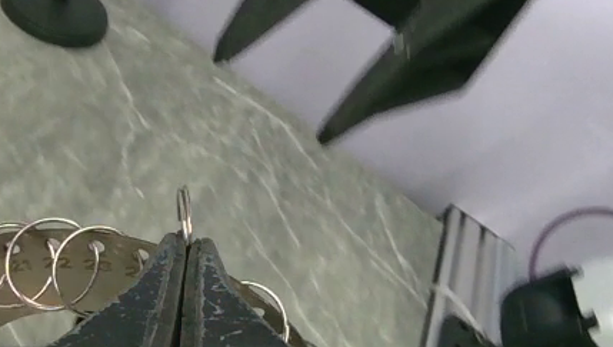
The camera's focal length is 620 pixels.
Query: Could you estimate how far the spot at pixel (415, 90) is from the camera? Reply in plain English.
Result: The z-distance from the camera to the spot at pixel (415, 90) is 0.238 metres.
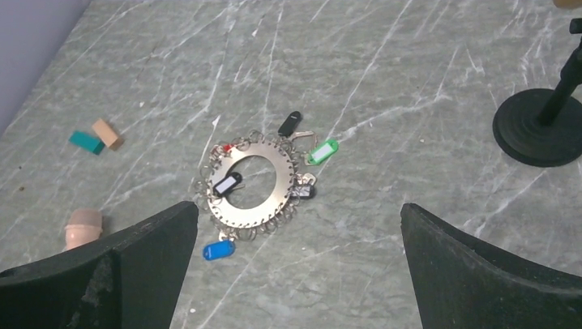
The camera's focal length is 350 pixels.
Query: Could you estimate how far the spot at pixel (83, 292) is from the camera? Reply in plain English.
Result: The z-distance from the camera to the spot at pixel (83, 292) is 0.078 metres.
